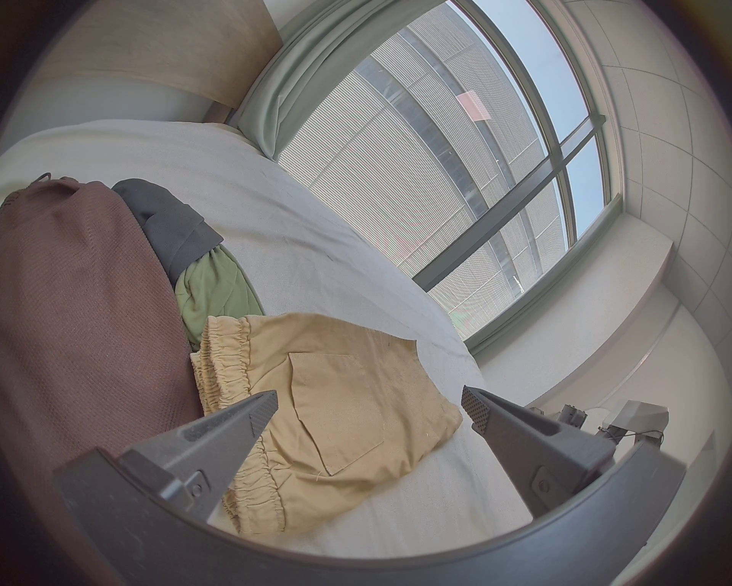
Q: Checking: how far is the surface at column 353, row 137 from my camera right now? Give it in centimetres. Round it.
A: 89 cm
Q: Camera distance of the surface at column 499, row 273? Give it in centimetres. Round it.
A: 157 cm
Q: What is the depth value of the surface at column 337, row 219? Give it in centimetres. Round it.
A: 92 cm
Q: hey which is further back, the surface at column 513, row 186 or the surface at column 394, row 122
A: the surface at column 513, row 186
